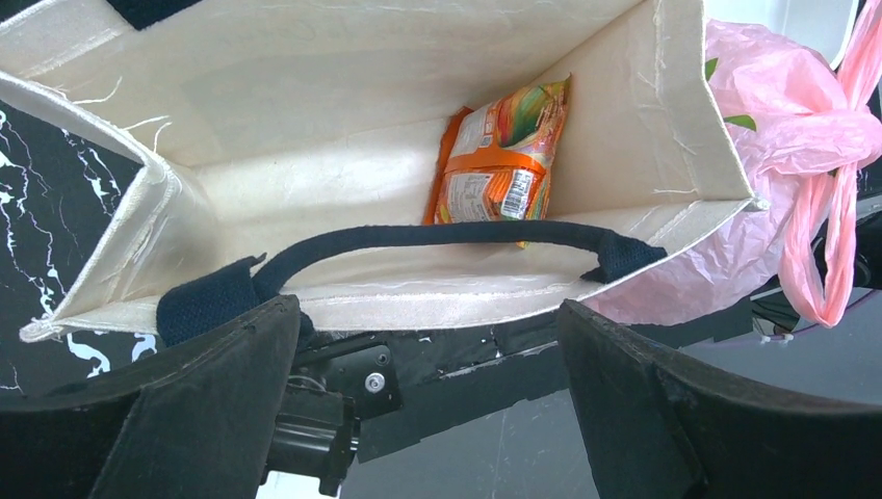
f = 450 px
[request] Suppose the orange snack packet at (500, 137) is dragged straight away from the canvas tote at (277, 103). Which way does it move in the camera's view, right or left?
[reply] right
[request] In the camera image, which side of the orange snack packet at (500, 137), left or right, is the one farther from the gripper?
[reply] right
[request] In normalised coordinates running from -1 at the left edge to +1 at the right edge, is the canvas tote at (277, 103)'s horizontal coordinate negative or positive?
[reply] negative
